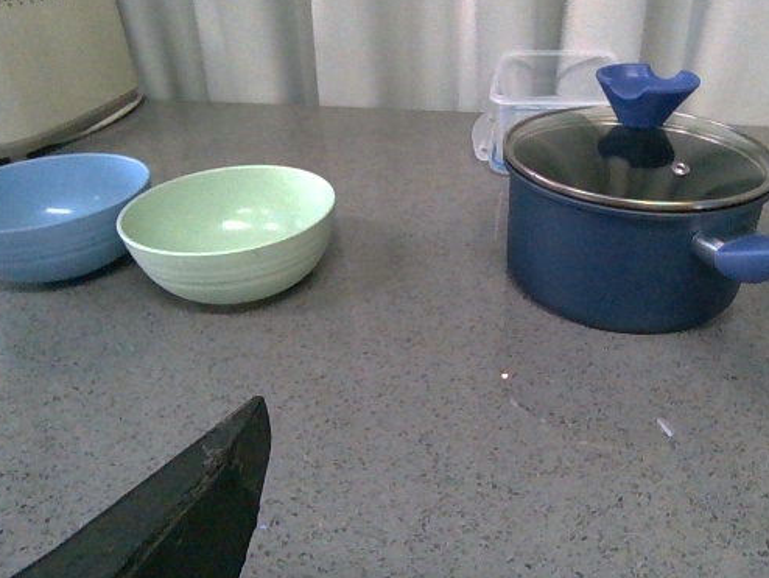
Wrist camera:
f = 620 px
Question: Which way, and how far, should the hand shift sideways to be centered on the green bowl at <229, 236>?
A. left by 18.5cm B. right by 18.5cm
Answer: A.

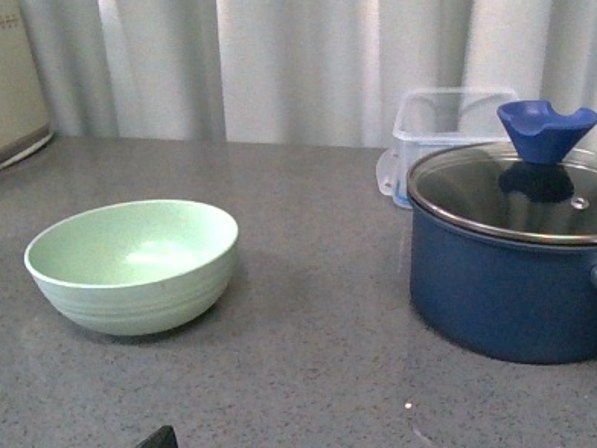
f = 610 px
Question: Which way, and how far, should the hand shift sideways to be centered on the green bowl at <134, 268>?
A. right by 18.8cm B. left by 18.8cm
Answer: B.

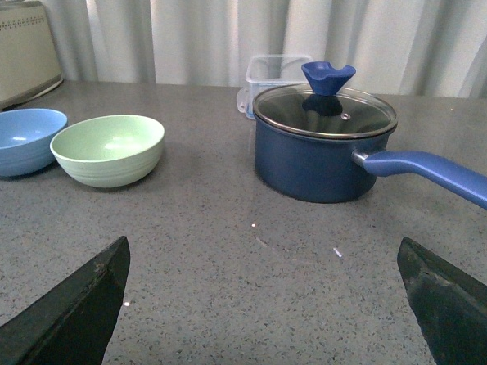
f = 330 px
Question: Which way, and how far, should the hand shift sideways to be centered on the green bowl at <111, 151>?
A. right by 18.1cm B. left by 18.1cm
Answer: B.

